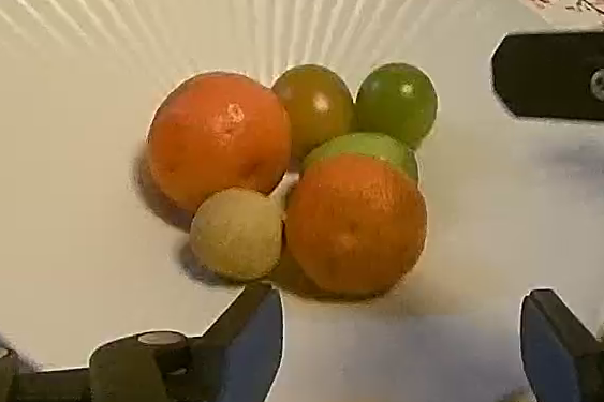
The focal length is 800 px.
(1) Which 3D move takes the small beige round fruit @ (238, 234) to the white fluted plate @ (83, 55), stated as camera left/right, up/down and forward/back distances? Round it.
Solution: 0.06 meters to the left / 0.05 meters up / 0.05 meters forward
(2) Is the small beige round fruit @ (238, 234) too wide to fit between gripper fingers that open to 0.05 meters?
Solution: No
